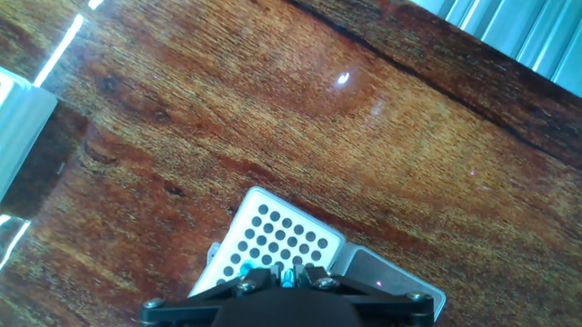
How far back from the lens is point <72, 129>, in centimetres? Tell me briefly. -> The camera is 37.5 centimetres from point <72, 129>.
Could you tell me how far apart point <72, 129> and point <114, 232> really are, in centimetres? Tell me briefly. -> Approximately 10.2 centimetres.
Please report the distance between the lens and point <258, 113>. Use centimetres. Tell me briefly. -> About 38.4 centimetres from the camera.
